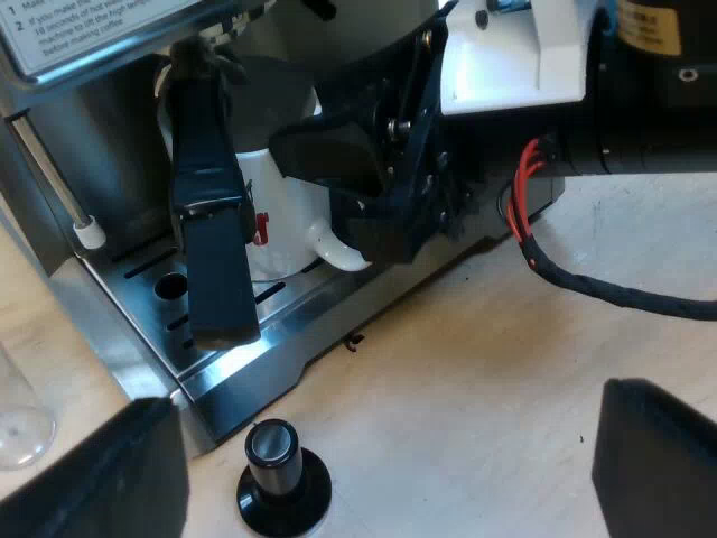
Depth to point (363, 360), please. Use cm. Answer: 42 cm
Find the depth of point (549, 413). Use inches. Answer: 16 in
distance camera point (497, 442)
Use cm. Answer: 38 cm
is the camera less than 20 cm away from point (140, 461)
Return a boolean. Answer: true
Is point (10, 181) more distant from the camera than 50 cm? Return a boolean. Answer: false
